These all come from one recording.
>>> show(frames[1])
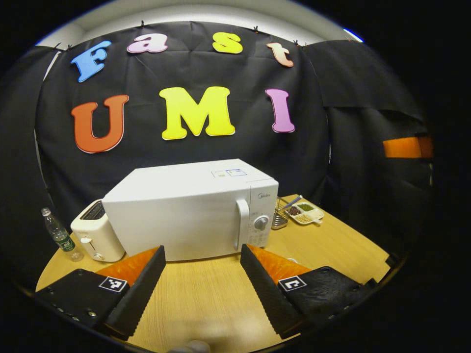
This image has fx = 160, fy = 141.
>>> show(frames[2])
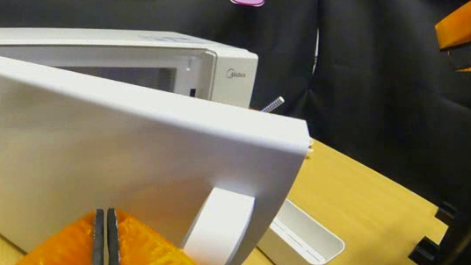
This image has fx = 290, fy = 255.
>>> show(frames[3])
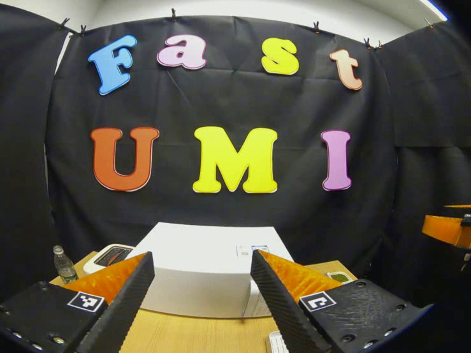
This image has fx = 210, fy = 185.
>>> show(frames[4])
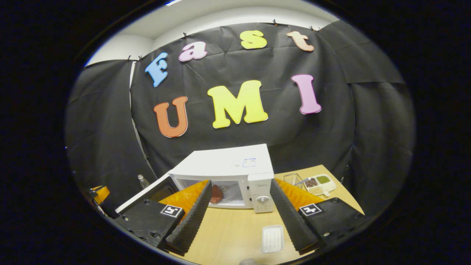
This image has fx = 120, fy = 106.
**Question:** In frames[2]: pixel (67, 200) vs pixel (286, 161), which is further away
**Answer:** Pixel (67, 200) sits farther back.

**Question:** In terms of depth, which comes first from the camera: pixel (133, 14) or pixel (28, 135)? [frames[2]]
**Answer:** The closer one is pixel (28, 135).

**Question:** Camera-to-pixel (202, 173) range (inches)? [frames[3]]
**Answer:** About 30.7 inches.

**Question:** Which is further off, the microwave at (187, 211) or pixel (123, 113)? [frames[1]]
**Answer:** My answer is pixel (123, 113).

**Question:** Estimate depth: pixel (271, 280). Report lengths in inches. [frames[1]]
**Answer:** I'd estimate 3.1 inches.

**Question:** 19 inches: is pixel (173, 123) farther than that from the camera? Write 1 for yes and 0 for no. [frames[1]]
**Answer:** 1

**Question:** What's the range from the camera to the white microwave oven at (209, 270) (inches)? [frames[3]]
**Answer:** Depth: 15.0 inches.

